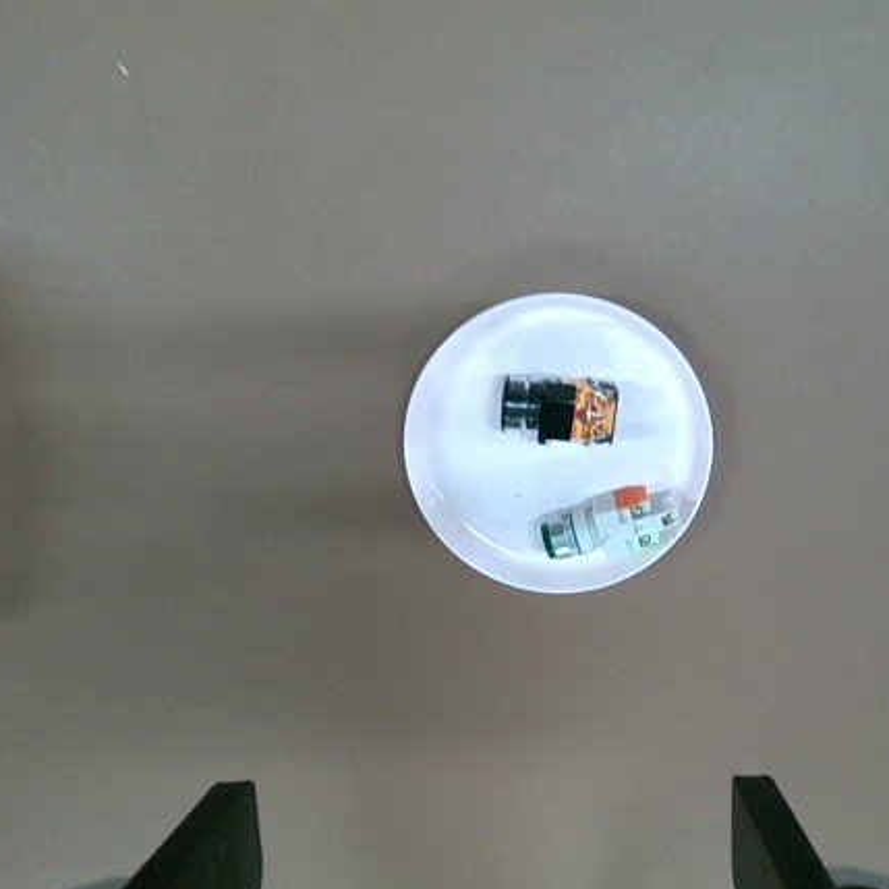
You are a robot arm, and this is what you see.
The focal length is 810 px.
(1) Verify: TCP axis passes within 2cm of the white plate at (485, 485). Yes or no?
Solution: no
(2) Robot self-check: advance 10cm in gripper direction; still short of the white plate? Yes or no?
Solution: yes
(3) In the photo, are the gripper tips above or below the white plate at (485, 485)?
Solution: below
